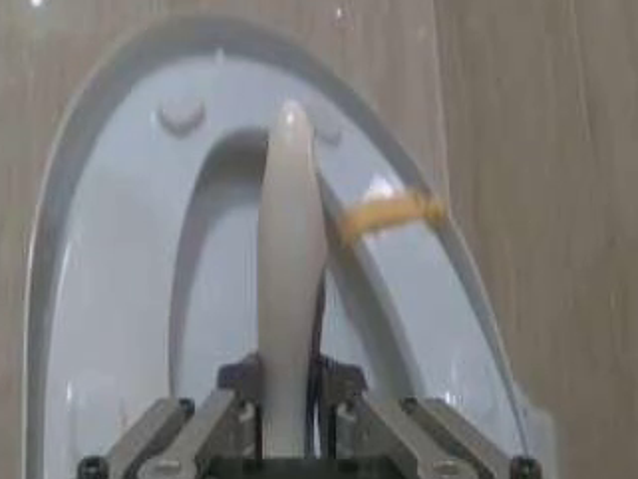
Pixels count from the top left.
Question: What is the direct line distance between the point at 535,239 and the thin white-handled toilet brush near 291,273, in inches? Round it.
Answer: 30 inches

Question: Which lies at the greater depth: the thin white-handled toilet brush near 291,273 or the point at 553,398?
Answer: the point at 553,398

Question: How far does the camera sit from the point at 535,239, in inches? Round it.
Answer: 36 inches

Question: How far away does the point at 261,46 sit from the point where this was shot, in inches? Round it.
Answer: 25 inches

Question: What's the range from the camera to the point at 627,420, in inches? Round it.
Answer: 32 inches

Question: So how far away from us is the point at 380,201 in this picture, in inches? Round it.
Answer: 23 inches

